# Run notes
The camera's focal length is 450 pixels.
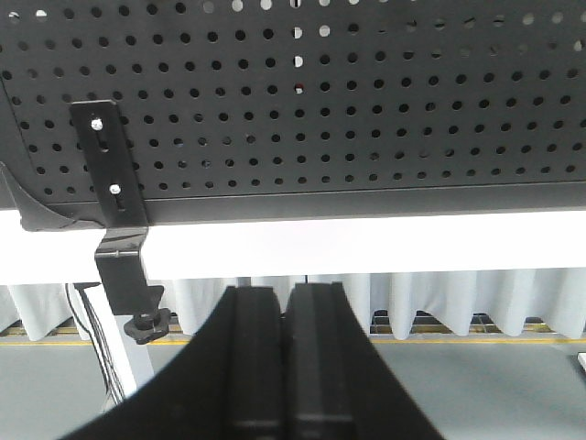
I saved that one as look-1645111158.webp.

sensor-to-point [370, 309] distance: 1242 millimeters
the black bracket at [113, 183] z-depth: 304 millimeters
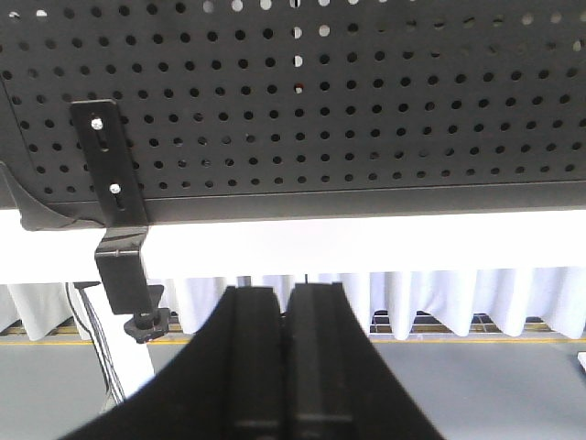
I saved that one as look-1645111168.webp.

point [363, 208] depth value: 312 millimeters
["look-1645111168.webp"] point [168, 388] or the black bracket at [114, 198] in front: Point [168, 388]
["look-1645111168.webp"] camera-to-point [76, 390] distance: 1207 millimeters
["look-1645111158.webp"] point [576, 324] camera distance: 1230 millimeters
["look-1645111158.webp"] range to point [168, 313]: 361 millimeters
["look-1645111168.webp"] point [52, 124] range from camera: 288 millimeters
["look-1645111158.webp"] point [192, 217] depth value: 320 millimeters
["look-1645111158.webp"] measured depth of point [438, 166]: 294 millimeters
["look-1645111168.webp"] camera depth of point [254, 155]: 294 millimeters
